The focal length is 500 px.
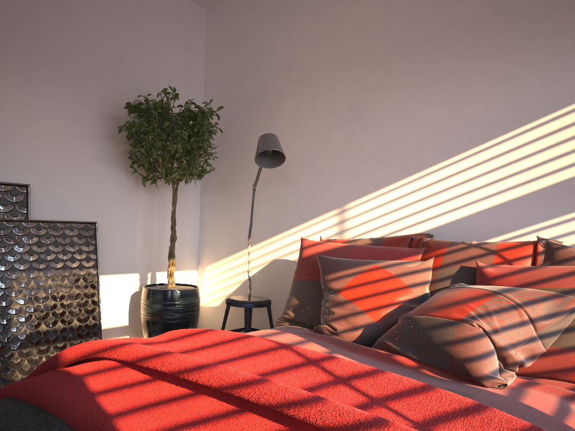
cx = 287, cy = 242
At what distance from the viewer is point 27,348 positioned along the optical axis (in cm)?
308

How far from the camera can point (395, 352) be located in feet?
6.76

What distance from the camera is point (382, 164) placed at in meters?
3.25

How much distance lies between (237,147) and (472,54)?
1.95 m

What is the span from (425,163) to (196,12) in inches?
99.2

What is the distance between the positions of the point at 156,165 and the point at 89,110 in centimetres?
68

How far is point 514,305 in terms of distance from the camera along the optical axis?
6.21 feet

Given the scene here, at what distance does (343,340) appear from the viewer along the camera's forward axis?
2178 mm

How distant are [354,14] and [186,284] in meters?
2.34

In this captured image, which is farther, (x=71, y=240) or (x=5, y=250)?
(x=71, y=240)

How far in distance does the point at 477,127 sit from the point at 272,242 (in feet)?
5.59

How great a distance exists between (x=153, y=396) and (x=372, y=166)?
7.52 feet

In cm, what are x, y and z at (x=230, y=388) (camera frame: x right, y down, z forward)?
(-15, 38, 129)

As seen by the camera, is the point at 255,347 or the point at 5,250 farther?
the point at 5,250

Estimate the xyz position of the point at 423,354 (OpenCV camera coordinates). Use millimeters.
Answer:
(523, 431, 1908)

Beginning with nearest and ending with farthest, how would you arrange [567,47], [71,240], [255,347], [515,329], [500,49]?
[255,347], [515,329], [567,47], [500,49], [71,240]

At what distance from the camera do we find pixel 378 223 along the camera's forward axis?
3271 millimetres

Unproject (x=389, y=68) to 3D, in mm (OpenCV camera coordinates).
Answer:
(660, -1128, 3220)

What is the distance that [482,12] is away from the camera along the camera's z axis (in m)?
2.84

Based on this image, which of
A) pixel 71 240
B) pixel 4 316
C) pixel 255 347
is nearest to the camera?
pixel 255 347

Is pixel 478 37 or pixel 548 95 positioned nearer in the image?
pixel 548 95

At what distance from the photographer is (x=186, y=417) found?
1.32 m

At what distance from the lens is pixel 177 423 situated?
130 cm
